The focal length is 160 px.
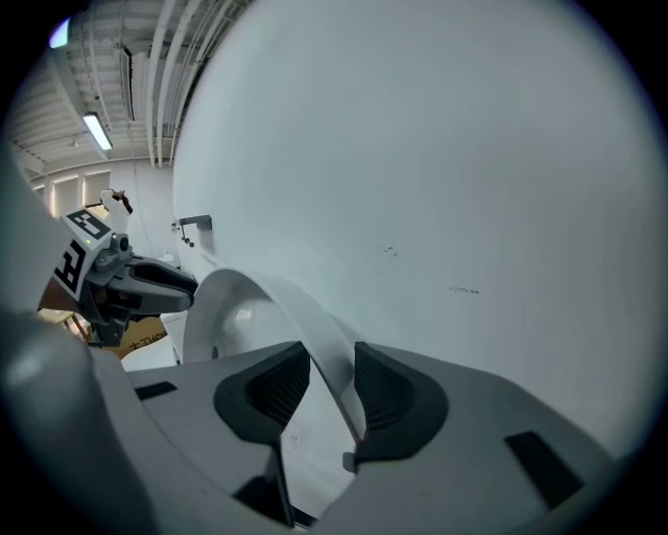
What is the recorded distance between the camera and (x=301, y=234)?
0.194 metres

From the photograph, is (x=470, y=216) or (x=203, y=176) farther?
(x=203, y=176)

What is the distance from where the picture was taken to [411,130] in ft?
0.316

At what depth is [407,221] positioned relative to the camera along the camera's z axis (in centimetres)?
11.9

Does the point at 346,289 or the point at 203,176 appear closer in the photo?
the point at 346,289

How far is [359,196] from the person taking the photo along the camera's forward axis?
13.9cm

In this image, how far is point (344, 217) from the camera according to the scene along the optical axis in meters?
0.153

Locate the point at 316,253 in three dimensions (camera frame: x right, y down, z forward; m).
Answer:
(-0.020, -0.017, 0.185)

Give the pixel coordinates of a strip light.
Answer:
(96, 130)

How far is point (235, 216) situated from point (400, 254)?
13.44 inches

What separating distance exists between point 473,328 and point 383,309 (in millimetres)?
82

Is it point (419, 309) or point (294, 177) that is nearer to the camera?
point (419, 309)

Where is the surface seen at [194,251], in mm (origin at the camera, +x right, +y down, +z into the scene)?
(-807, -97, 743)

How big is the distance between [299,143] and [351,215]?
12.3cm

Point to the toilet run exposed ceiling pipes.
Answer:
(168,63)

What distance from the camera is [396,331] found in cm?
14.4

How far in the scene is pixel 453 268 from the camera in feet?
0.343

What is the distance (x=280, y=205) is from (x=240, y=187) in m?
0.150

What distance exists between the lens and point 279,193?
20.5 cm
